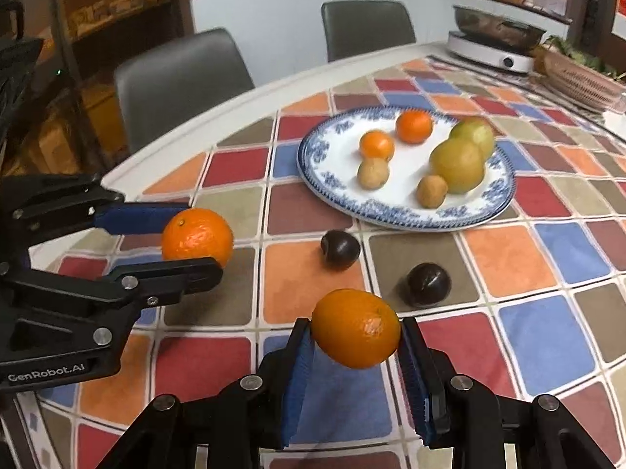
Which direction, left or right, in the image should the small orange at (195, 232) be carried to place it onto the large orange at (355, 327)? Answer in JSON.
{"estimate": "right"}
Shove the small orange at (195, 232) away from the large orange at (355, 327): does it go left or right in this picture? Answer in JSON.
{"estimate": "left"}
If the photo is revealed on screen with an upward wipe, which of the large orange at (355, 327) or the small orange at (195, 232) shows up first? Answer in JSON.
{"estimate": "the large orange"}
